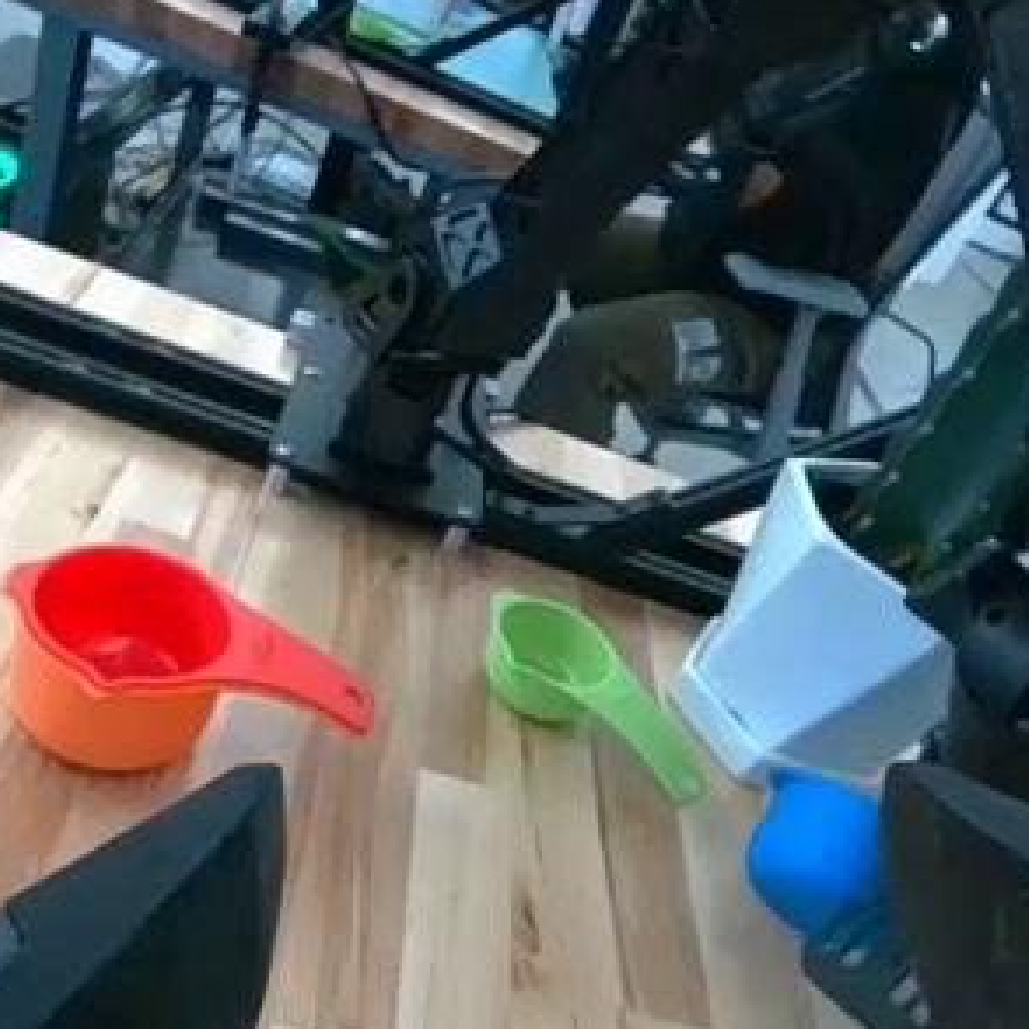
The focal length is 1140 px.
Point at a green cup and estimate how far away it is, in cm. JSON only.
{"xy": [561, 677], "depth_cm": 58.4}
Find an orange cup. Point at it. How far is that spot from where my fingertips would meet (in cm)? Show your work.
Where the fingertips would meet: at (599, 820), depth ≈ 11.0 cm
Orange cup: at (141, 642), depth ≈ 46.9 cm
Forward = object depth − fingertip depth = 46.9 − 11.0 = 35.9 cm
Right of the fingertips ≈ -15.6 cm
Down from the fingertips ≈ -1.0 cm
Distance = √(forward² + right² + down²) = √(35.9² + (-15.6)² + (-1.0)²) = 39.2 cm
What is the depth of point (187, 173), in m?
2.671
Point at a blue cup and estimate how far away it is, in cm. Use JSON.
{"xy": [817, 845], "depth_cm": 48.3}
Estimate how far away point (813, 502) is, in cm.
55.1
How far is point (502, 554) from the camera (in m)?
0.684
